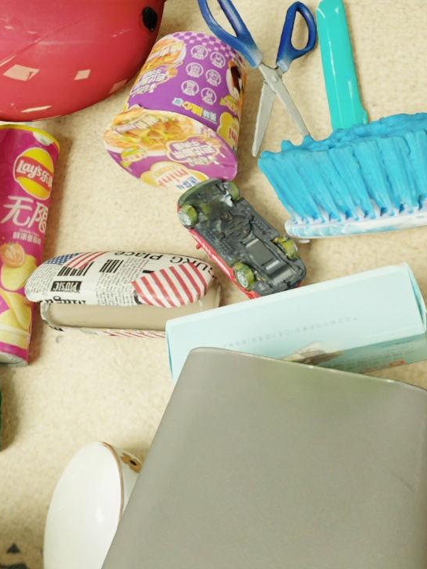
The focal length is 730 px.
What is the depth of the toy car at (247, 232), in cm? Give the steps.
Edge pixels: (190, 187), (291, 288)
Real span ≈ 11.2 cm
Apparent span = √((291 − 190)² + (288 − 187)²) = 143 px
Distance = focal length × real span ÷ apparent span = 730 × 11.2 ÷ 143 = 57.2 cm
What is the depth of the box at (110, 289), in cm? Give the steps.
Edge pixels: (24, 289), (219, 297)
Real span ≈ 15.8 cm
Apparent span = √((219 − 24)² + (297 − 289)²) = 195 px
Distance = focal length × real span ÷ apparent span = 730 × 15.8 ÷ 195 = 59.1 cm
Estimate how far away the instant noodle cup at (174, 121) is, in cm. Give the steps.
Edge pixels: (180, 31), (180, 192)
Real span ≈ 13.3 cm
Apparent span = 192 − 31 = 161 px
Distance = focal length × real span ÷ apparent span = 730 × 13.3 ÷ 161 = 60.3 cm
